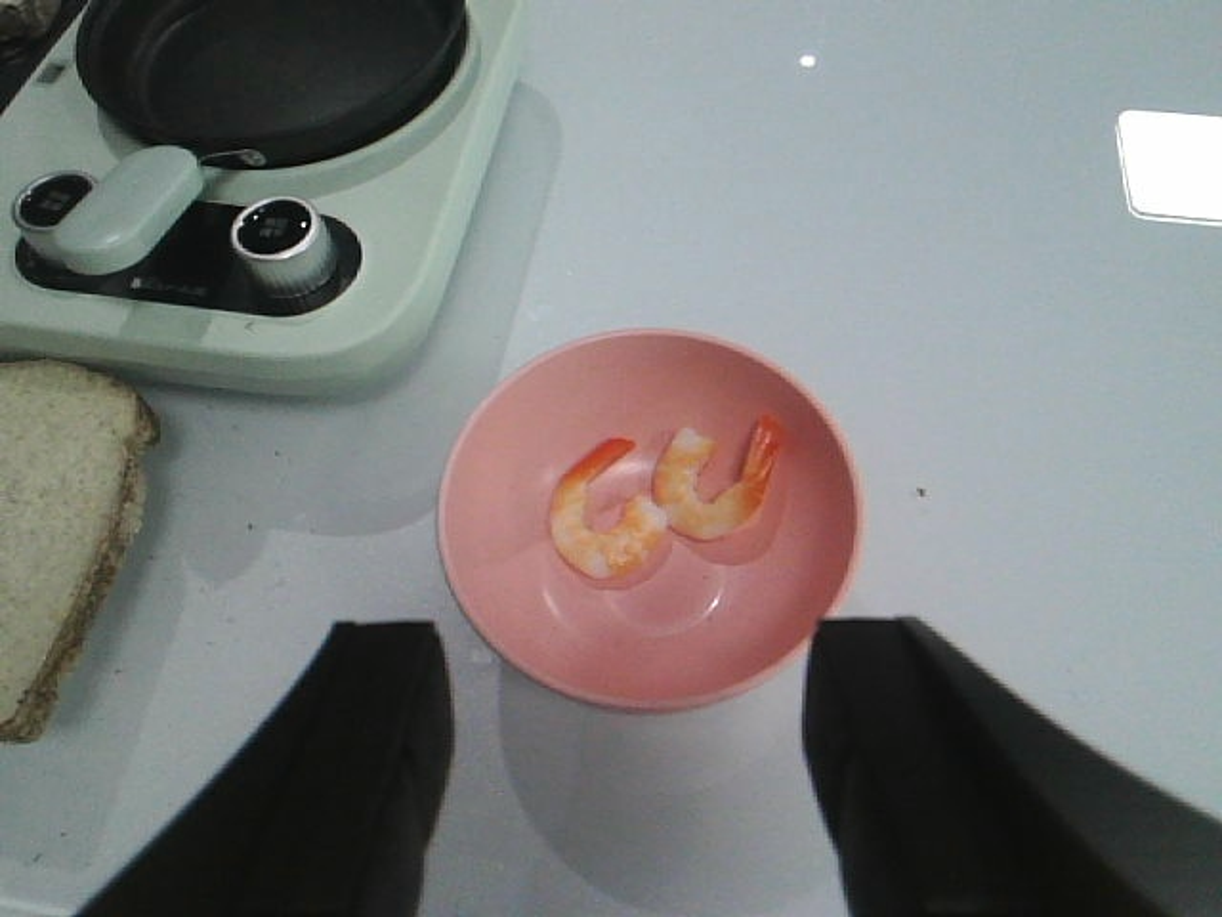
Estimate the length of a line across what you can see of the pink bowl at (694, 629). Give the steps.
True size ≈ 13.2 cm
Edges: (440, 520), (858, 520)
Size in the image = 858 − 440 = 418 px
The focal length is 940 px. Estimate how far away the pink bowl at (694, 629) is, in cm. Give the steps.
Distance from the camera = focal length × true size / size in the image = 940 × 13.2 / 418 = 29.7 cm
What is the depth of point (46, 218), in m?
0.345
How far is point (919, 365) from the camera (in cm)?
39.1
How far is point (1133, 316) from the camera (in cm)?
39.8
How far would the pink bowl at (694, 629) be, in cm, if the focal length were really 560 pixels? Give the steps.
Distance from the camera = focal length × true size / size in the image = 560 × 13.2 / 418 = 17.7 cm
